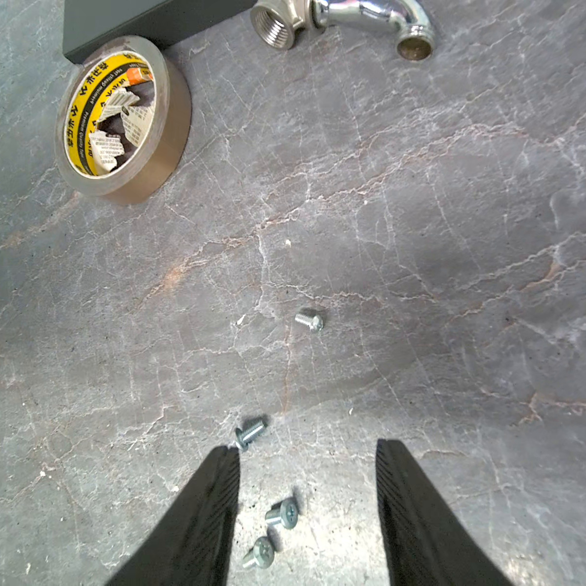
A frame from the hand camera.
The side offset from the fingertips to the tape roll at (126, 62) works out to 12.3 centimeters to the left.
Along the tool axis, the screw at (260, 556) sits beyond the tool tip by 2.4 centimeters.
Depth-wise, along the approach, the tape roll at (126, 62) lies in front of the fingers by 19.4 centimeters.
The lateral correction needed for the screw at (260, 556) is to the left.
In my own camera frame, to point at the screw at (260, 556) I have to go down.
